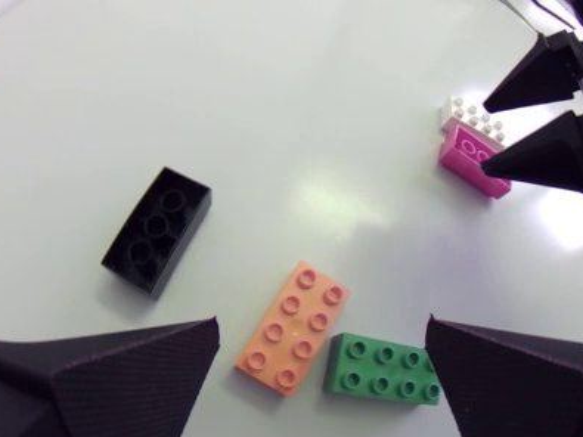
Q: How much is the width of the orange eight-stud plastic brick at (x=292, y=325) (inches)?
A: about 1.2 in
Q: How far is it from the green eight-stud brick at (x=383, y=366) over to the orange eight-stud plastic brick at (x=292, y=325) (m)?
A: about 0.051 m
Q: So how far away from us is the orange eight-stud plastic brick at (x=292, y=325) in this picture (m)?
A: about 0.159 m
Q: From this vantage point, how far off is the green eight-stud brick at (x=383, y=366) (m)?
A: about 0.162 m
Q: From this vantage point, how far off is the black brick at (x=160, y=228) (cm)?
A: about 16.1 cm
